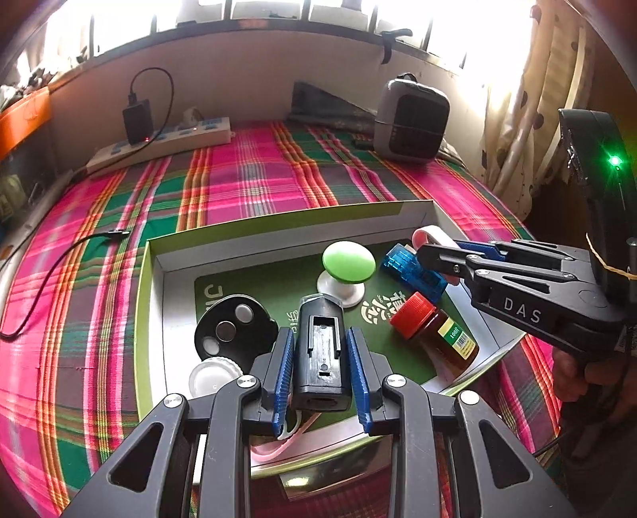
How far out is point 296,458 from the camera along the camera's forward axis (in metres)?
0.099

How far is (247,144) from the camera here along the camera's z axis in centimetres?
32.1

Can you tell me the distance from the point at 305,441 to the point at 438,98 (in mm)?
422

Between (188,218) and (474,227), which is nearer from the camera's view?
(188,218)

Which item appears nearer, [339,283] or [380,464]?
[380,464]

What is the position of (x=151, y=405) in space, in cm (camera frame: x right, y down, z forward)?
(-8.0, 6.5, 8.6)

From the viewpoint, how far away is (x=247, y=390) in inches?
2.91

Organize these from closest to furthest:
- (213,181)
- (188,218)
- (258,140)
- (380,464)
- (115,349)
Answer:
(380,464) → (115,349) → (188,218) → (213,181) → (258,140)

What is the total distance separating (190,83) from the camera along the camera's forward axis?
0.296 m

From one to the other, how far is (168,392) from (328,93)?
1.580 feet

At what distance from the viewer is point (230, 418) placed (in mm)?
60

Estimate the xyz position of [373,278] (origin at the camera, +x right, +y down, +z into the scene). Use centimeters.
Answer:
(4.2, 0.6, 18.3)

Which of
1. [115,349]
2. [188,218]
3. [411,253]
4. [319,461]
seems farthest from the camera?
[188,218]

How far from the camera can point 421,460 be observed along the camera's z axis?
4.4 cm

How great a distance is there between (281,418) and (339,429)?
2.29 inches

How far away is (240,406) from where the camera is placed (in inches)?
2.63

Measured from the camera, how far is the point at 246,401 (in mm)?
72

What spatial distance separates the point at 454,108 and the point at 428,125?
32.4 centimetres

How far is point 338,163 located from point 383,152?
0.277 feet

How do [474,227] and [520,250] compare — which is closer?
[520,250]

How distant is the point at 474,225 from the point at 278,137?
31.8 centimetres

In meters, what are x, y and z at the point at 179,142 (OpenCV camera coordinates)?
(-0.206, -0.191, 0.287)

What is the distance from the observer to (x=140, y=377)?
85 mm
